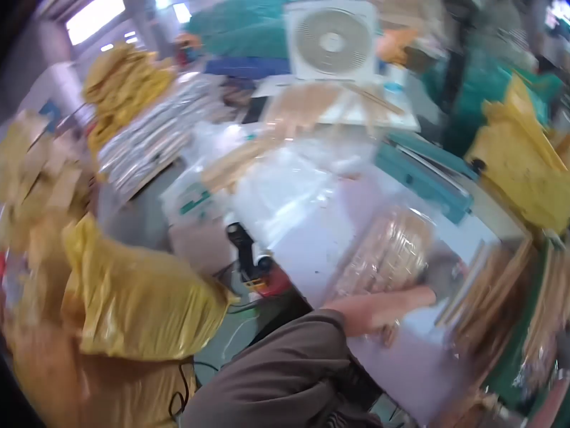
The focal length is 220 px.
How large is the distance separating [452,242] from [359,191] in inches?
11.51

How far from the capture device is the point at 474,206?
39.0cm

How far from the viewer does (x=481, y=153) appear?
33.7 centimetres

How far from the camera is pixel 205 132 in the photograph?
54.75 inches

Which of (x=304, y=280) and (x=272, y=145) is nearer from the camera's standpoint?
(x=304, y=280)

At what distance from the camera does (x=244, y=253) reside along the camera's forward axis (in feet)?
2.476

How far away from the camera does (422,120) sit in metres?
1.256

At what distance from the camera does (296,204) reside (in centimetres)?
56.6

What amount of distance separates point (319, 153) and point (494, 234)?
55.3cm

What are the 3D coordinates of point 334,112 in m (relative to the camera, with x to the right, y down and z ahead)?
(0.136, -0.292, 0.571)

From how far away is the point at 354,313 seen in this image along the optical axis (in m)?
0.321

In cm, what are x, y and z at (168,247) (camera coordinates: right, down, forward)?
(-68.4, 18.6, 113.1)

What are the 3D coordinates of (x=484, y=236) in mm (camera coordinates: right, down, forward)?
(525, 58, 394)

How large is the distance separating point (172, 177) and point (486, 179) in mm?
1649

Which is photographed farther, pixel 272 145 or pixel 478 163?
pixel 272 145

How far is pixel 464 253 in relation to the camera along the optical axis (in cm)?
42.7

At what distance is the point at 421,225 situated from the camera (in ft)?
1.363

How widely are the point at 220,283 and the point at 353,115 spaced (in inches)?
34.40

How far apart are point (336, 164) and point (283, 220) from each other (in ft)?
0.691

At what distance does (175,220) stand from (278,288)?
71.1 cm
